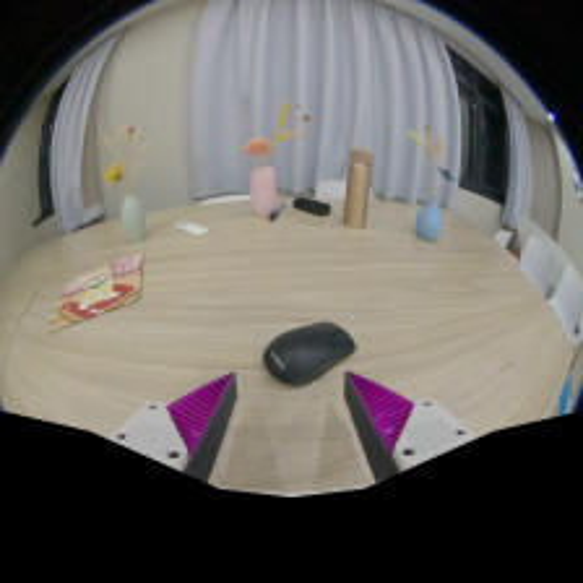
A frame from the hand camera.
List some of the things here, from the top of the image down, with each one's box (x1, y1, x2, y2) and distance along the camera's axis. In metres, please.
gold bottle: [344, 148, 375, 229], 0.489 m
pink vase: [250, 167, 276, 216], 0.561 m
pale green vase: [120, 195, 146, 242], 0.461 m
blue vase: [416, 198, 442, 242], 0.512 m
black case: [294, 198, 331, 216], 0.671 m
white rectangular object: [174, 221, 208, 237], 0.554 m
black computer mouse: [263, 323, 357, 388], 0.226 m
white rectangular object: [393, 398, 476, 471], 0.070 m
white rectangular object: [109, 403, 190, 471], 0.069 m

